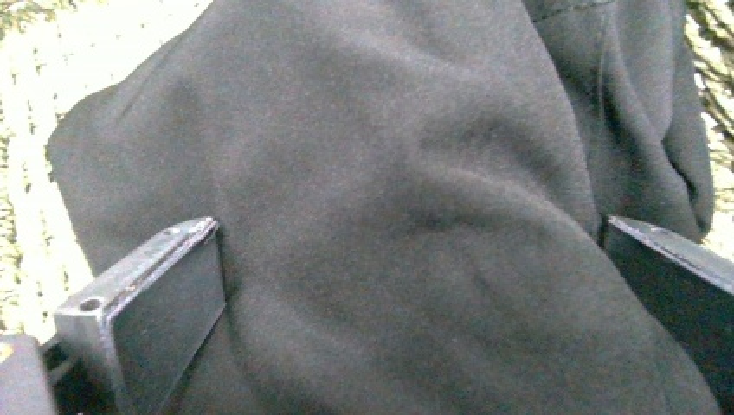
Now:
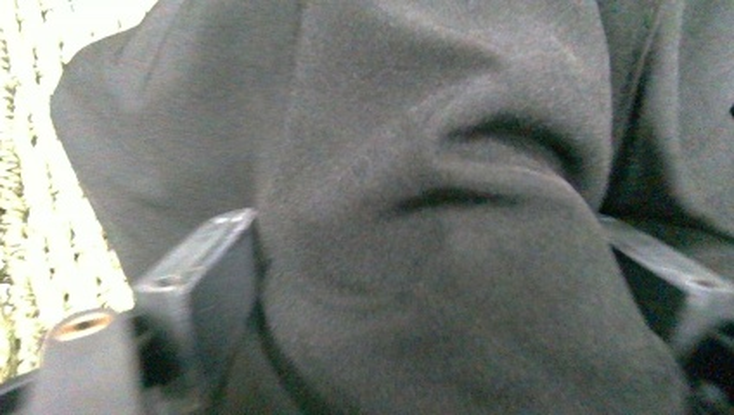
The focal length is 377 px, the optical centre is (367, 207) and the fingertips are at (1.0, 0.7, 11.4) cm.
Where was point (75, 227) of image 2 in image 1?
[68, 269]
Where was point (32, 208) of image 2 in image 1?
[25, 253]
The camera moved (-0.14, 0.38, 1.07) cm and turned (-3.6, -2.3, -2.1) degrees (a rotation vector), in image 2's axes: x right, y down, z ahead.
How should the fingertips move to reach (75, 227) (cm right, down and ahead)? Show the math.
In image 1: (68, 269)
Lens distortion: small
Corrected for the turn = (68, 269) rotated by (3.6, 2.3, 2.1) degrees = (92, 233)
Shift in x = 92 − 75 = 17 px
Pixels from centre = 92 − 367 = -275 px
Depth = (focal length × move right − pixels from centre × move ahead) ÷ shift = (377 × (-0.14) − (-275) × 1.07) ÷ 17 = (-52.78 − (-294.25)) ÷ 17 = 241.47 ÷ 17 = 14.2 cm
Right of the camera = (x − centre x) × depth ÷ focal length = (75 − 367) × 14.2 ÷ 377 = -11.0 cm
Down from the camera = (y − centre y) × depth ÷ focal length = (227 − 207) × 14.2 ÷ 377 = 0.8 cm
From the fingertips = (right, down, depth) − fingertips = (-11.0, 0.8, 14.2) − (1.0, 0.7, 11.4) = (-12.0, 0.1, 2.8) cm
Would the fingertips close on that exact spot? no
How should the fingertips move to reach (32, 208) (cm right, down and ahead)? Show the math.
In image 1: (25, 253)
Lens distortion: small
Corrected for the turn = (25, 253) rotated by (3.6, 2.3, 2.1) degrees = (52, 216)
Shift in x = 52 − 32 = 20 px
Pixels from centre = 52 − 367 = -315 px
Depth = (focal length × move right − pixels from centre × move ahead) ÷ shift = (377 × (-0.14) − (-315) × 1.07) ÷ 20 = (-52.78 − (-337.05)) ÷ 20 = 284.27 ÷ 20 = 14.2 cm
Right of the camera ≈ -12.8 cm
Down from the camera ≈ 0.0 cm
From the fingertips = (right, down, depth) − fingertips = (-12.8, 0.0, 14.2) − (1.0, 0.7, 11.4) = (-13.8, -0.7, 2.8) cm
Would the fingertips close on that exact spot? no
